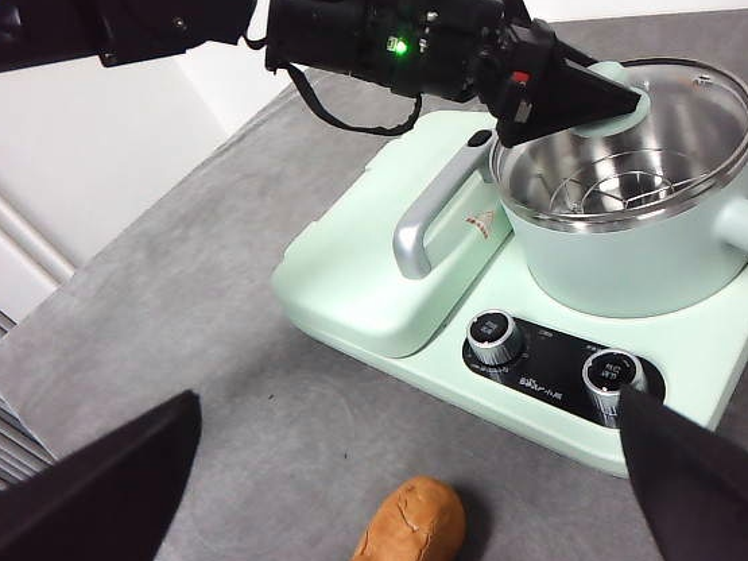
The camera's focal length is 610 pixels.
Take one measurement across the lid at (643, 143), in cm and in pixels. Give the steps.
Real span ≈ 14.8 cm
Edges: (528, 219), (740, 81)
Span in the image = √((740 − 528)² + (219 − 81)²) = 253 px
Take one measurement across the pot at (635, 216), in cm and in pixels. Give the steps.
Real span ≈ 16.3 cm
Edges: (637, 59), (677, 307)
Span in the image = √((677 − 637)² + (307 − 59)²) = 251 px
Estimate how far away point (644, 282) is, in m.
0.364
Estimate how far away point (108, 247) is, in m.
0.871
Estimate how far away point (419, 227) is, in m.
0.431
